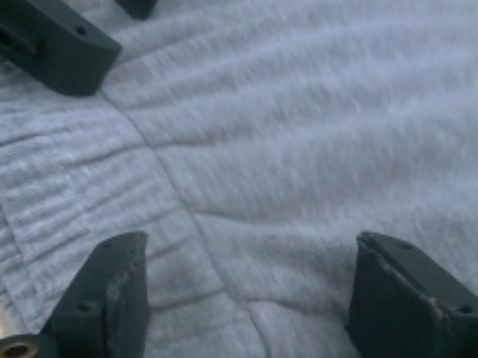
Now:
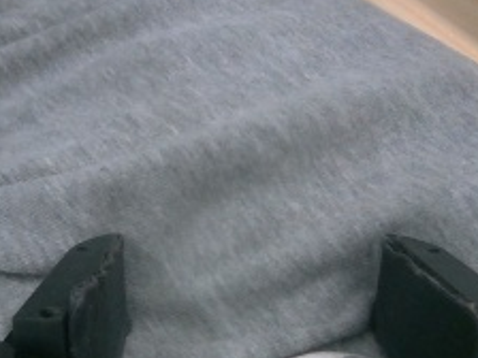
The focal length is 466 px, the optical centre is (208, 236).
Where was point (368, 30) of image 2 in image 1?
out of view
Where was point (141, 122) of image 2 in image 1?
out of view
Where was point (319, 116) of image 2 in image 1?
out of view
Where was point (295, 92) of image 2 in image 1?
out of view
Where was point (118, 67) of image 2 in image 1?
out of view
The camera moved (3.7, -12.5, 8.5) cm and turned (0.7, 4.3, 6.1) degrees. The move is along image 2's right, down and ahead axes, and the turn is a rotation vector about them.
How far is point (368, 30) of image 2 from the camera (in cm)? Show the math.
Same point in image 1: out of view, so can't triangulate
Depth ≈ 14.4 cm
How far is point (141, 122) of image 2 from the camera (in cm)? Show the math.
Same point in image 1: out of view, so can't triangulate
Depth ≈ 11.4 cm
